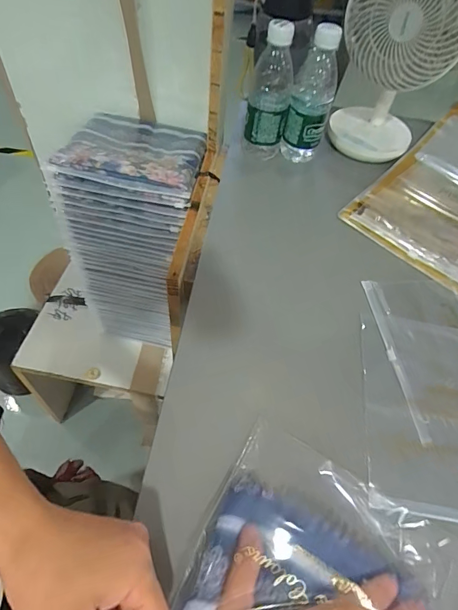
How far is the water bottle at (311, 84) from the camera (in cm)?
55.0
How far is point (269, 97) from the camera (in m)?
0.52
